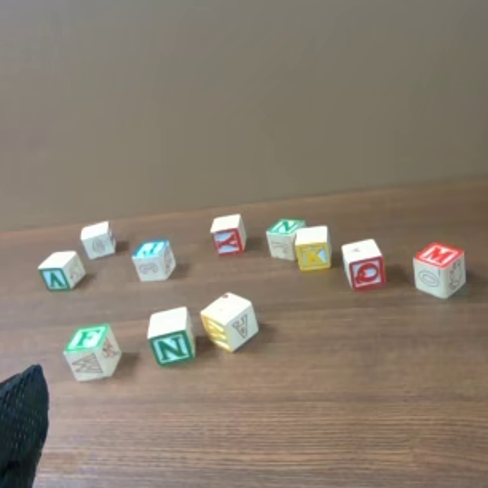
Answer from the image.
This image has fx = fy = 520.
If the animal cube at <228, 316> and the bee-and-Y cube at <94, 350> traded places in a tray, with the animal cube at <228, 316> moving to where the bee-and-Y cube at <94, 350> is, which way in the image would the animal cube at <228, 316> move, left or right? left
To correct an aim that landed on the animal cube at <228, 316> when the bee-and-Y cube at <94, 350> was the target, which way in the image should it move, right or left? left
